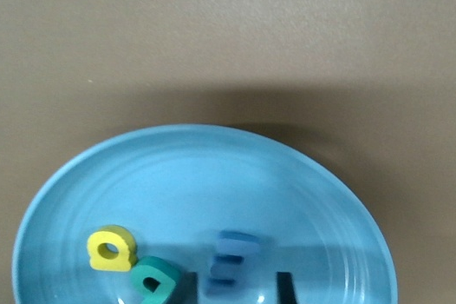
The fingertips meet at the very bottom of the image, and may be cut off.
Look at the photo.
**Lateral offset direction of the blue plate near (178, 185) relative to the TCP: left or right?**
left

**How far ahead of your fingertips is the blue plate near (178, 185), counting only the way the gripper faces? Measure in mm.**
13

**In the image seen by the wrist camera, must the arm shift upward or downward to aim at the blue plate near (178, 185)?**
up

